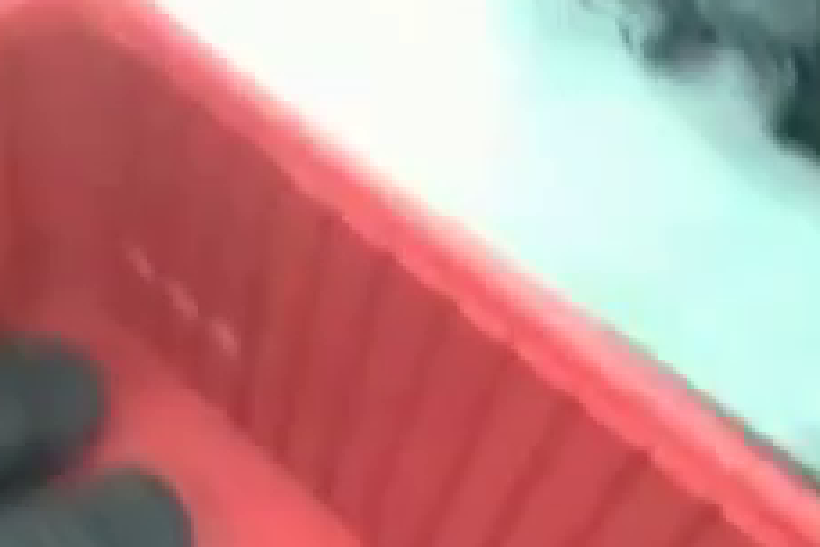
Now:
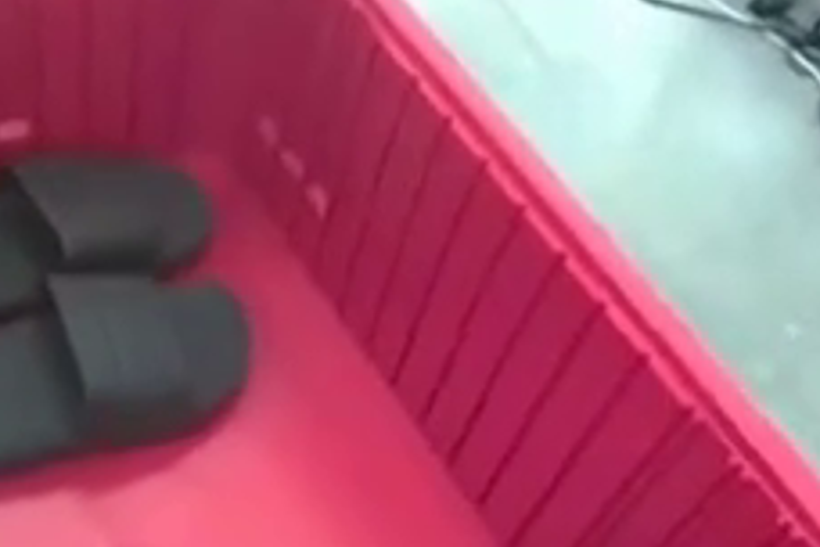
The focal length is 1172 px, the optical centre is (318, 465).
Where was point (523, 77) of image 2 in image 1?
[330, 70]
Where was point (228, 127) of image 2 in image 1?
[90, 269]
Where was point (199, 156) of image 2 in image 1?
[63, 307]
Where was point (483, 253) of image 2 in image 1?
[460, 387]
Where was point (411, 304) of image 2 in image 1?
[371, 445]
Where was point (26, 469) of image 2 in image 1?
out of view
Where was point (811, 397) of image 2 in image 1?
[694, 331]
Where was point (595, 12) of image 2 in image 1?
out of view
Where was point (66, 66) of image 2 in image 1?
out of view
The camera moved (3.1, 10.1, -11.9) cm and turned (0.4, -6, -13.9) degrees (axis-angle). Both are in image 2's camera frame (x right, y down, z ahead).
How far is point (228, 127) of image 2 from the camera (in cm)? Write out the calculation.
In image 1: (90, 269)
Lens distortion: small
Without the rotation = (90, 269) rotated by (-0.4, 6, 13.9) degrees = (266, 246)
Shift in y = 246 − 127 = 119 px
Pixels from centre = 246 − 465 = -219 px
Depth = (focal length × move down − pixels from centre × move ahead) / shift = (1172 × 10.1 − (-219) × (-11.9)) / 119 = (11837.2 − 2606.1) / 119 = 9231.1 / 119 = 77.6 cm
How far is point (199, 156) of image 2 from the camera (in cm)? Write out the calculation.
In image 1: (63, 307)
Lens distortion: small
Without the rotation = (63, 307) rotated by (-0.4, 6, 13.9) degrees = (232, 277)
Shift in y = 277 − 156 = 121 px
Pixels from centre = 277 − 465 = -188 px
Depth = (focal length × move down − pixels from centre × move ahead) / shift = (1172 × 10.1 − (-188) × (-11.9)) / 121 = (11837.2 − 2237.2) / 121 = 9600 / 121 = 79.3 cm
